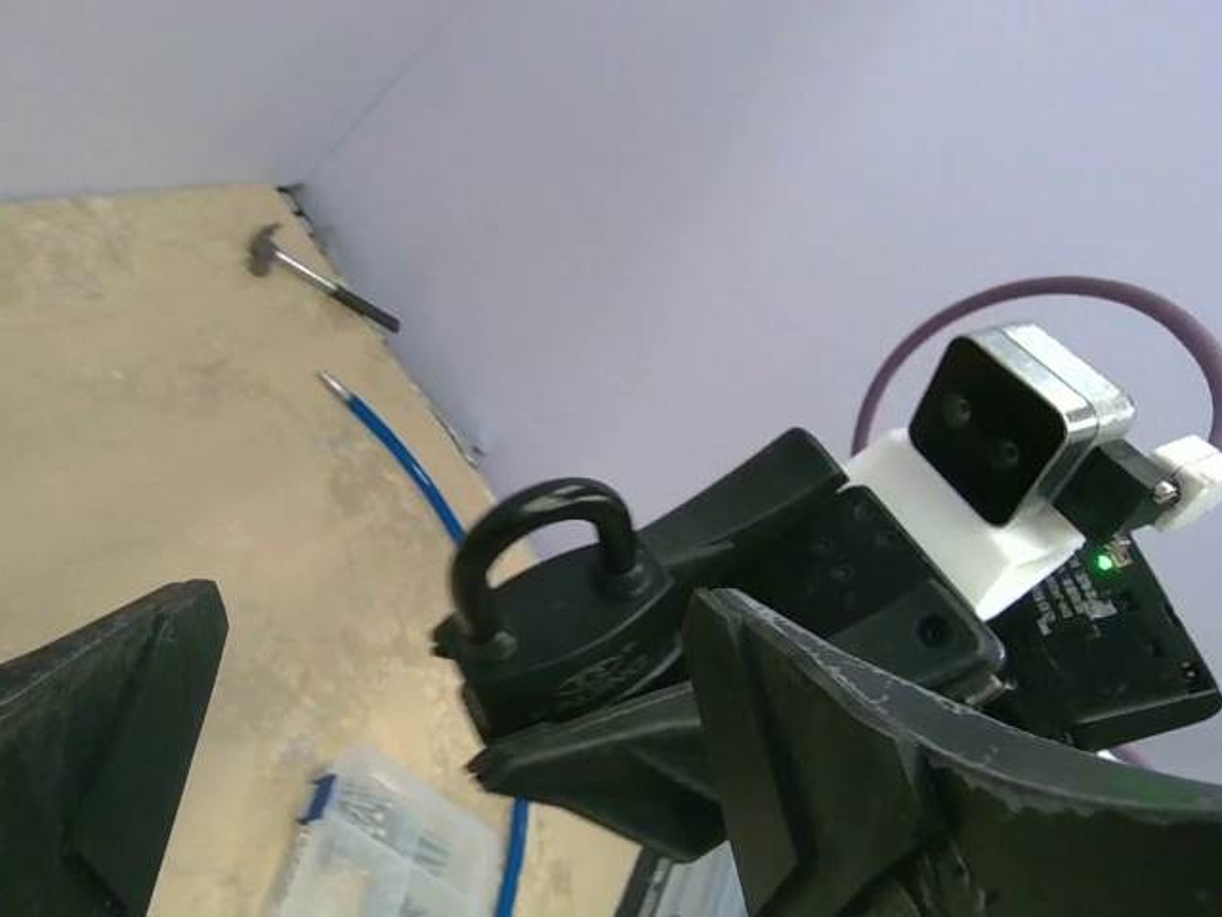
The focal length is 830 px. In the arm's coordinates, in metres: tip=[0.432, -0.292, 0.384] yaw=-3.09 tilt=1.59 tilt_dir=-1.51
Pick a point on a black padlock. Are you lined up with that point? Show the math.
Black padlock: at (558, 640)
Going straight down, the gripper lands: left of the image
Offset right in the image ≈ 0.041 m
Offset up in the image ≈ 0.013 m
Image right, in the arm's axes = (cos(yaw), sin(yaw)) = (cos(-3.09), sin(-3.09)) = (-0.999, -0.052)
Image up, in the arm's axes = (-sin(yaw), cos(yaw)) = (0.052, -0.999)
Move = offset right · image right + offset up · image up = 0.041 · (-0.999, -0.052) + 0.013 · (0.052, -0.999) = (-0.040, -0.015) m
Goal = tip + move = (0.432, -0.292) + (-0.040, -0.015) = (0.392, -0.307) m
Length of the move = √((-0.040)² + (-0.015)²) = 0.043 m
Lined up (within 0.02 m)? 0.043 ≥ 0.02, so no
